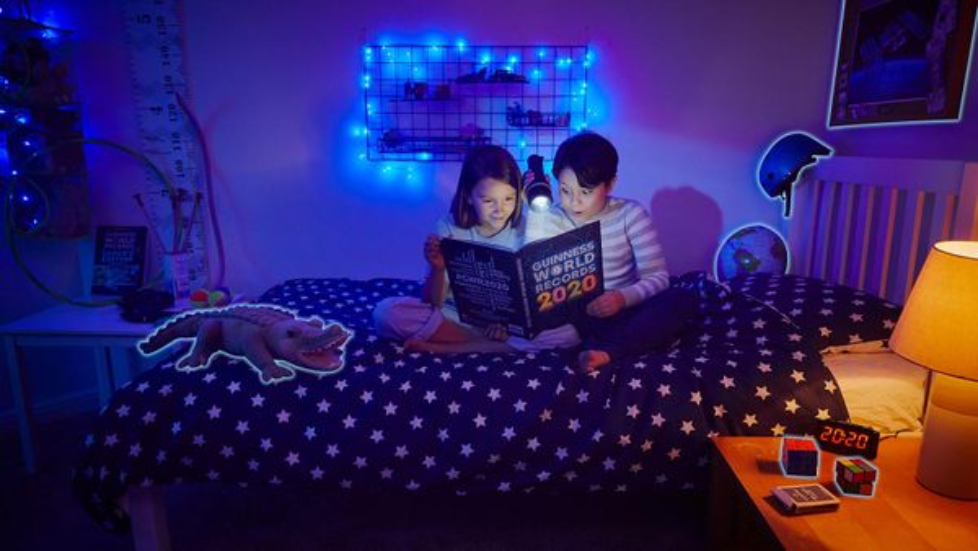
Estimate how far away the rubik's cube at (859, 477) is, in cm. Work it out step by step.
Edge pixels: (833, 477), (878, 477)
Physical size ≈ 8.5 cm
Size in the image = 878 − 833 = 45 px
Focal length ≈ 640 px
Distance = focal length × physical size ÷ size in the image = 640 × 8.5 ÷ 45 = 120.9 cm
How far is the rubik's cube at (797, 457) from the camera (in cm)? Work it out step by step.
Edge pixels: (799, 436), (799, 478)
Physical size ≈ 8.5 cm
Size in the image = 478 − 436 = 42 px
Distance = focal length × physical size ÷ size in the image = 640 × 8.5 ÷ 42 = 129.5 cm
